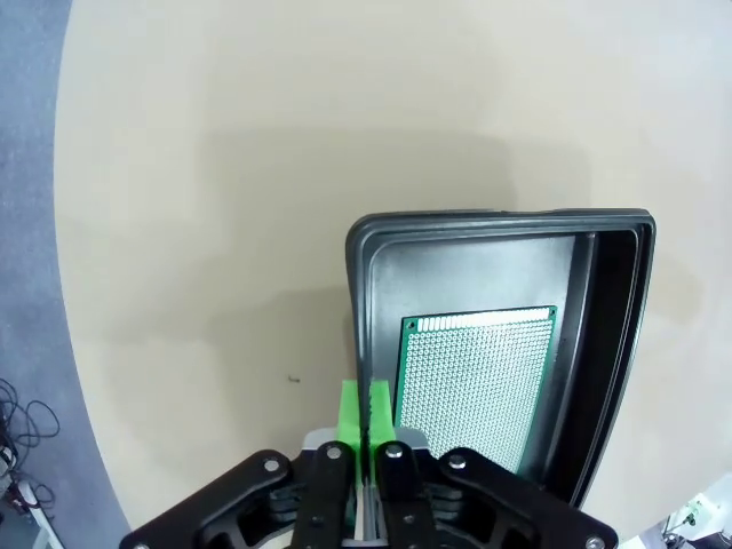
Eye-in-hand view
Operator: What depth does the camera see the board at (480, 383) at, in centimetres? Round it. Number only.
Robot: 18
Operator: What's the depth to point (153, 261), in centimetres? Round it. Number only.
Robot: 16
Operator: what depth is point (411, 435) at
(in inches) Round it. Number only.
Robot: 5
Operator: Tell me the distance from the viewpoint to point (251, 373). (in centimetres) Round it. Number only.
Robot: 19
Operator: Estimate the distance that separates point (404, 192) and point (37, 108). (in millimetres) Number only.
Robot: 1152
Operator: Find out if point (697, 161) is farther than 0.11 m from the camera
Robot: Yes.
